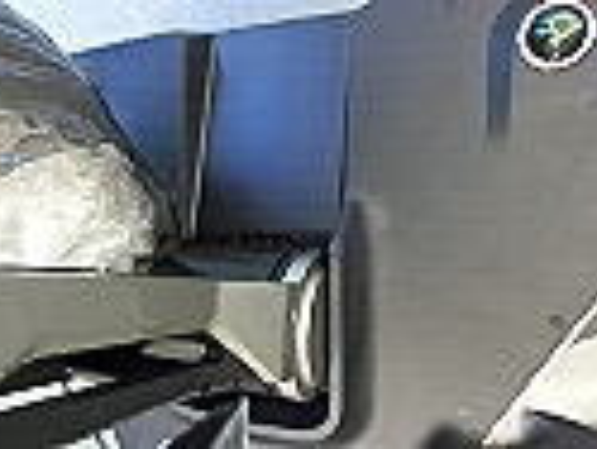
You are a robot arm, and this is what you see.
(1) Nearer to camera: pixel x=489, y=40, or pixel x=64, y=408? Format: JSON
Solution: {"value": "pixel x=64, y=408"}
(2) Can you tell how far pixel x=422, y=164 is from the camera, in m? Format: JSON
Solution: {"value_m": 0.368}
(3) Say which is nearer to the lens: pixel x=121, y=64 or pixel x=69, y=336. Format: JSON
Solution: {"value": "pixel x=69, y=336"}
(4) Where along the depth axis is pixel x=518, y=74, counting from the camera, in m? Format: JSON
Solution: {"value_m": 0.340}
(5) What's the depth of pixel x=365, y=198 in this frame, in m? Format: JSON
Solution: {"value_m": 0.383}
(6) Can you estimate how far pixel x=64, y=408 is from pixel x=518, y=74, in m? Format: JSON
Solution: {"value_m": 0.373}
(7) So how far is pixel x=365, y=198 from pixel x=69, y=336, in m? Format: JSON
Solution: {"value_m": 0.263}
